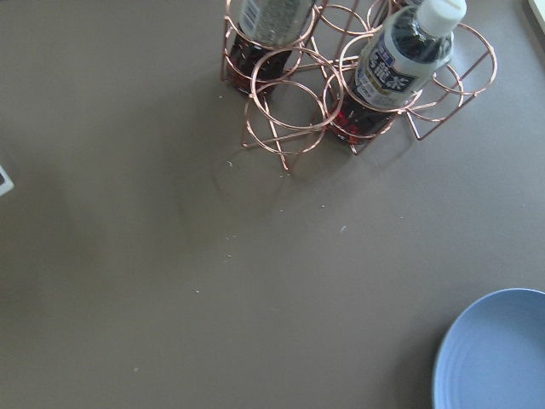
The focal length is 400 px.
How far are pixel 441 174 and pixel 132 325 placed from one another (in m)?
0.396

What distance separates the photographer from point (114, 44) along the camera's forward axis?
1.531ft

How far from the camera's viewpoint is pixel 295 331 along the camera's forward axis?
0.415 m

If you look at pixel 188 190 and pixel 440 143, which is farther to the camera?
pixel 440 143

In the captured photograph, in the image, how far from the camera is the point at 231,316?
409 mm

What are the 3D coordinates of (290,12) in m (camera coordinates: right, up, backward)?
(0.016, 0.166, -0.339)

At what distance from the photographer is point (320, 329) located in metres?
0.419

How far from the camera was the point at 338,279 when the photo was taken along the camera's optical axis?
437 millimetres

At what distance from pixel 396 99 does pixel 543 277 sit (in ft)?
0.986

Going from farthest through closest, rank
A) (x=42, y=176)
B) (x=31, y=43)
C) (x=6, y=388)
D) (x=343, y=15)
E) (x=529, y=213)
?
1. (x=343, y=15)
2. (x=529, y=213)
3. (x=31, y=43)
4. (x=42, y=176)
5. (x=6, y=388)

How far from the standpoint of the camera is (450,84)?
1.726ft

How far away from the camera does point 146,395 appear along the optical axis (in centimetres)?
37.8

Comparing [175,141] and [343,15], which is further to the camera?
[343,15]

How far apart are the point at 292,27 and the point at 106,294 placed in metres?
0.314

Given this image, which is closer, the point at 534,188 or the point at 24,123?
the point at 24,123

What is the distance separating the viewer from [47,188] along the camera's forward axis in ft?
1.357

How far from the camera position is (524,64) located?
557 mm

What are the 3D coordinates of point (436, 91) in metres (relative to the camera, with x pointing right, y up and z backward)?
(0.216, 0.151, -0.520)

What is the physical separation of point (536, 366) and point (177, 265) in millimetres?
413

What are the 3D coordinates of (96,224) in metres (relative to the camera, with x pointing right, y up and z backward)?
(-0.183, -0.019, -0.412)

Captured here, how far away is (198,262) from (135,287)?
0.220ft

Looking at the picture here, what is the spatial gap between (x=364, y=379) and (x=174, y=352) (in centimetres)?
19.7

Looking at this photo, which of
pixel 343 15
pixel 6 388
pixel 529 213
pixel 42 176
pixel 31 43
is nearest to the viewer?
pixel 6 388
